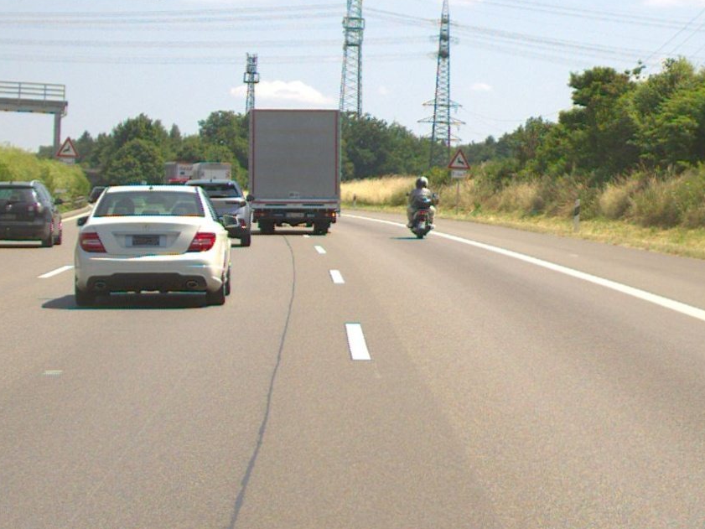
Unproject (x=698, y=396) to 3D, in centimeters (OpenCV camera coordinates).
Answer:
(244, 93, 2016)

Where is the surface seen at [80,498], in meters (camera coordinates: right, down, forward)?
(-1.29, 1.10, 13.71)

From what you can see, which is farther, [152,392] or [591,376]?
[591,376]

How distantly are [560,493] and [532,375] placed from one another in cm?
846

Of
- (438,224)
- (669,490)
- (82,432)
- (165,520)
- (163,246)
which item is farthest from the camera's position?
(438,224)

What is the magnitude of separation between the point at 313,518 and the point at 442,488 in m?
1.53

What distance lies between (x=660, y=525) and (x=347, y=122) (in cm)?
6674

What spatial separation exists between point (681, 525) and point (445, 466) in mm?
2772

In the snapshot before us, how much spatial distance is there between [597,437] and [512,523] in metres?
4.46

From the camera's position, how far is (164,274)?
104ft

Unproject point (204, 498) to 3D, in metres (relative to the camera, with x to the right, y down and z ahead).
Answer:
(-0.71, 1.12, 13.89)

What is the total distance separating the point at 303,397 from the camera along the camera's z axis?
19.8 m

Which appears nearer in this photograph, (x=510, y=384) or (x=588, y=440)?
(x=588, y=440)

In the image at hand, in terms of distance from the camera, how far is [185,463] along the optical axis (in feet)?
50.2

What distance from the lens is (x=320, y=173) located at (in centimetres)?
7924

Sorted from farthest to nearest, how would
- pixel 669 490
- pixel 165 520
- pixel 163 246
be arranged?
pixel 163 246, pixel 669 490, pixel 165 520

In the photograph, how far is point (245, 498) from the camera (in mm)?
13684

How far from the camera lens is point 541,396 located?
20.1 m

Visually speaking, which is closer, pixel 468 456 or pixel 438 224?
pixel 468 456

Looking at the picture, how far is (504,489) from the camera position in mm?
14254

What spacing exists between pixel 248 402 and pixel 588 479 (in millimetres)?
5023

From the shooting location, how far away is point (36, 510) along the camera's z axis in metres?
13.2

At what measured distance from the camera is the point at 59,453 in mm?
15944
